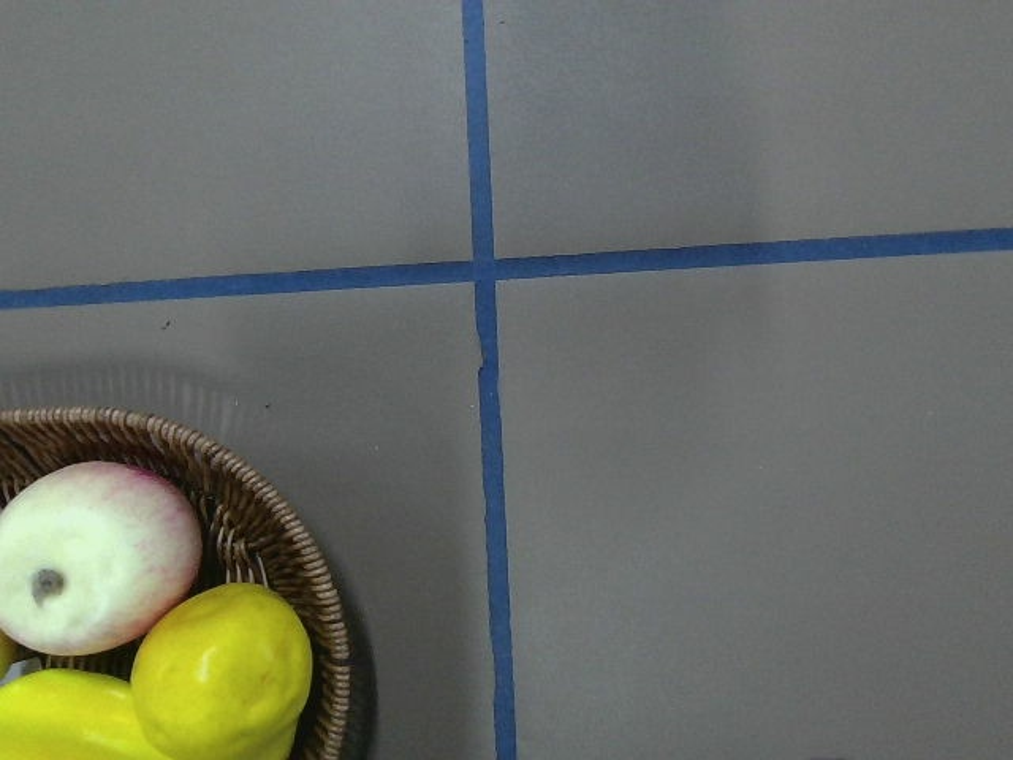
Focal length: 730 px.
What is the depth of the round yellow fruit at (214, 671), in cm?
27.9
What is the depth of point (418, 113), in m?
0.351
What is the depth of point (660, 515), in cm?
34.6
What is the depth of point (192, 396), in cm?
36.1
